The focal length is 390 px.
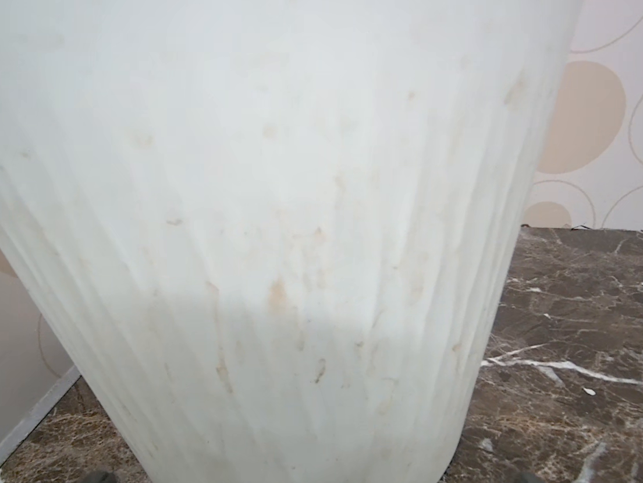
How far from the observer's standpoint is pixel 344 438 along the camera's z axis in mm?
135

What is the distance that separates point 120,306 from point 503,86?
107mm

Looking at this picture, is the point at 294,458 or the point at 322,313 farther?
the point at 294,458

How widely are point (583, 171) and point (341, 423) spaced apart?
44.1 centimetres

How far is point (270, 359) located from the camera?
0.107 metres

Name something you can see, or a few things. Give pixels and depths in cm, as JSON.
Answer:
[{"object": "bin", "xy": [241, 225], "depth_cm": 8.5}]

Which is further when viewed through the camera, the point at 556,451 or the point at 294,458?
the point at 556,451

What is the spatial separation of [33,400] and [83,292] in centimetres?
29.7

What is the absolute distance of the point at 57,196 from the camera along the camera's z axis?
0.086 metres

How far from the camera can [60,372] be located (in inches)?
13.16

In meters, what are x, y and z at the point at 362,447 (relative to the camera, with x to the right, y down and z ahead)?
(0.015, 0.071, 0.140)

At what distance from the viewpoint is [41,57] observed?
0.071 m

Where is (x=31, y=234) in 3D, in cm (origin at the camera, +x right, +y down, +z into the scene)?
(-7.3, -0.1, 9.6)

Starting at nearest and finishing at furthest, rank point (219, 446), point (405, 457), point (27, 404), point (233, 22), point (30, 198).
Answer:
point (233, 22), point (30, 198), point (219, 446), point (405, 457), point (27, 404)

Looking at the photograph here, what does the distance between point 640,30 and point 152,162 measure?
47.9cm

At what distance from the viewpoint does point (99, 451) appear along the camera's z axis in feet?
0.776

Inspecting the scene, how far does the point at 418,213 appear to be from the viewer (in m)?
0.097

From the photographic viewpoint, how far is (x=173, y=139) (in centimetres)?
7.5
